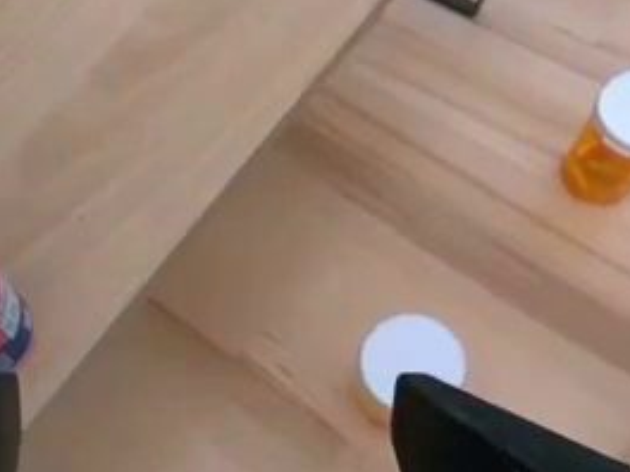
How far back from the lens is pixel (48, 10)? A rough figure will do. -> The camera is 0.33 metres from pixel (48, 10).
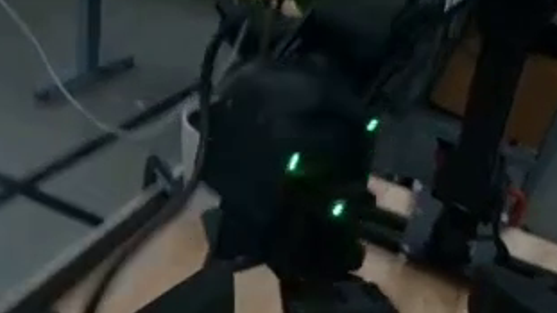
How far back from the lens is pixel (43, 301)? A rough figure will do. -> The camera is 0.58 metres from pixel (43, 301).
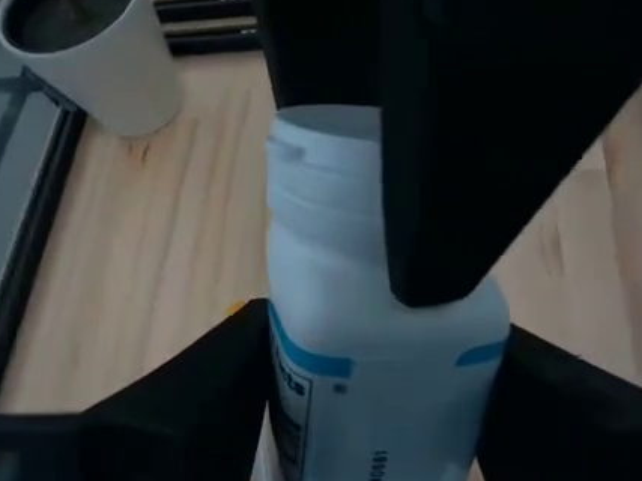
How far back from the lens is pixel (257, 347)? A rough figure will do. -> The camera is 0.09 metres from pixel (257, 347).
